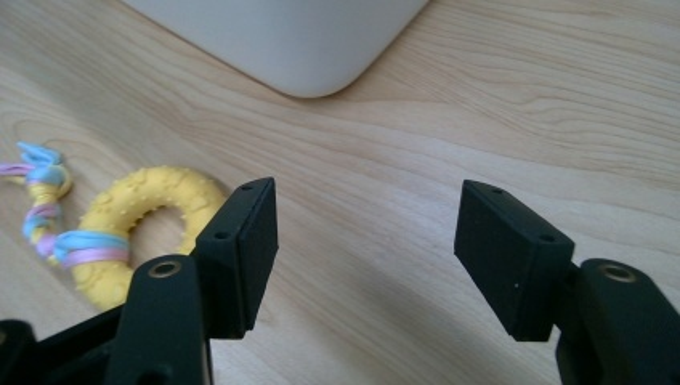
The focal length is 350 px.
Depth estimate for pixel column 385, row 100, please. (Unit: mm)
Somewhere near 189 mm.
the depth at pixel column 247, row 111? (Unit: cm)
Roughly 19.7 cm.
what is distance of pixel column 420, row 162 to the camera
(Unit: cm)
Its depth is about 17.2 cm.
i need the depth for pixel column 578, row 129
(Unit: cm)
The depth is 17.0 cm.
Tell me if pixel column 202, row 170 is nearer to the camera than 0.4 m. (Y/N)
Y
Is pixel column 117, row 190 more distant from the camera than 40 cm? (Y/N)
N
